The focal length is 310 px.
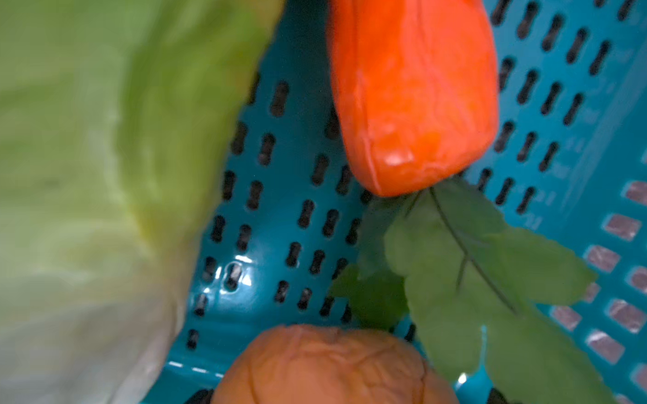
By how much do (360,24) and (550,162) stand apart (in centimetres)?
8.6

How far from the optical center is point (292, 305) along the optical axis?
0.122 meters

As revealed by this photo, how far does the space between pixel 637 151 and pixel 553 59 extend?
0.042m

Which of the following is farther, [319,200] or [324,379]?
[319,200]

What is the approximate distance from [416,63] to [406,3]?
11mm

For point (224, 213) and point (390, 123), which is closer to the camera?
point (390, 123)

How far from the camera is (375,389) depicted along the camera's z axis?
0.267 ft

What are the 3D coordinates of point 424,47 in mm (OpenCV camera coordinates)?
(22, -31, 68)

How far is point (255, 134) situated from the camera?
0.349ft

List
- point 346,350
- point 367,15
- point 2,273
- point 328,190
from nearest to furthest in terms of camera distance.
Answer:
point 2,273 < point 367,15 < point 346,350 < point 328,190

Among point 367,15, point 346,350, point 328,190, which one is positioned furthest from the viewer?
point 328,190

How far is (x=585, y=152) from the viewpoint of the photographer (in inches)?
4.13

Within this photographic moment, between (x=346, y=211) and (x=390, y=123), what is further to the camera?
(x=346, y=211)

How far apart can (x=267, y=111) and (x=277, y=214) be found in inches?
1.29

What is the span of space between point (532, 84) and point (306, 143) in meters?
0.078

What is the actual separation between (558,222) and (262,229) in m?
0.112

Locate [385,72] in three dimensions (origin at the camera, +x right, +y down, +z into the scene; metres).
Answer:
(0.014, -0.027, 0.070)

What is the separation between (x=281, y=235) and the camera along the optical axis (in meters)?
0.115

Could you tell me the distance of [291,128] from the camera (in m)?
0.106

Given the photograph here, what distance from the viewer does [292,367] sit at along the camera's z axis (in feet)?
0.280

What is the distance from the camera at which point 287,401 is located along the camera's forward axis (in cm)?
7.9

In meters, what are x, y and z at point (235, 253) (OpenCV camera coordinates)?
(-0.032, 0.018, 0.117)

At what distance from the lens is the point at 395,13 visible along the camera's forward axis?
6.8cm
